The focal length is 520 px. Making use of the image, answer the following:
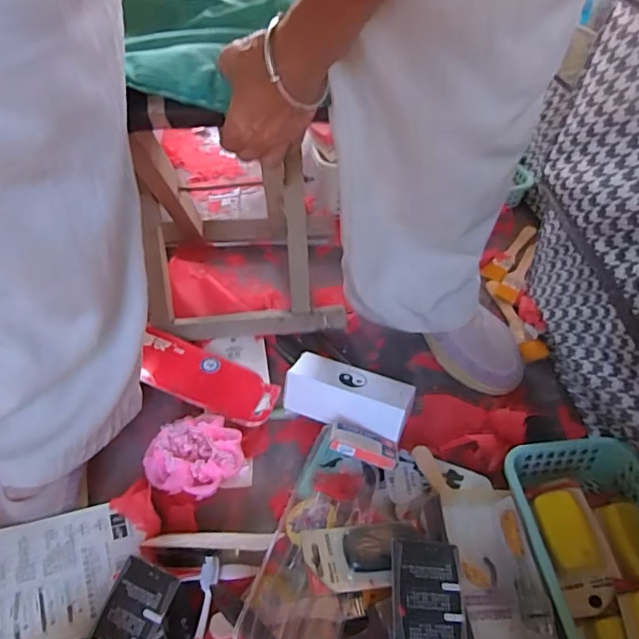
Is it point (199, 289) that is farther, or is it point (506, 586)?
point (199, 289)

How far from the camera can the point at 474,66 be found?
0.384 m

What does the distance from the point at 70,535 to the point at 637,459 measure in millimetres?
523

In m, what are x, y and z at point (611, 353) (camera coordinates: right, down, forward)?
(0.277, 0.033, 0.495)

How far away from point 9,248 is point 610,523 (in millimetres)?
530

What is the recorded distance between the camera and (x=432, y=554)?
403 millimetres

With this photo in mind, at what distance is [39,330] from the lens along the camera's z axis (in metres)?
0.416

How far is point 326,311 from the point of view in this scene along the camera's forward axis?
0.648 m

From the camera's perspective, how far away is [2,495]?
46.8 cm

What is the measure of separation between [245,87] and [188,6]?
0.192 meters

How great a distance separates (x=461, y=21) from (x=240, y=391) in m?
0.411

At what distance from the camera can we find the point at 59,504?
18.42 inches

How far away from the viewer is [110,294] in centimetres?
44.8

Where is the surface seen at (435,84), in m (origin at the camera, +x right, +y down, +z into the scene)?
(0.087, -0.177, 0.404)

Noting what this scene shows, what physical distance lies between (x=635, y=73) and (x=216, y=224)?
54.9 centimetres

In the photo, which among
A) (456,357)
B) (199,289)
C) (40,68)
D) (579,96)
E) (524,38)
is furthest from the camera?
(199,289)

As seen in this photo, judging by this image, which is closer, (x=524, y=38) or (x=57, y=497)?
(x=524, y=38)

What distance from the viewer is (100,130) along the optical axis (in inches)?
14.37

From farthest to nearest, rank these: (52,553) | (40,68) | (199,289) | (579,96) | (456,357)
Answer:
(199,289)
(456,357)
(579,96)
(52,553)
(40,68)

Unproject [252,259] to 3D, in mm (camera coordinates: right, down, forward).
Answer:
(-98, -87, 775)

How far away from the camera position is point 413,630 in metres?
0.371

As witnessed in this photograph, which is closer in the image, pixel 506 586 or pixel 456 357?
pixel 506 586

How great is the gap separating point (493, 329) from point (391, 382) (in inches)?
5.93
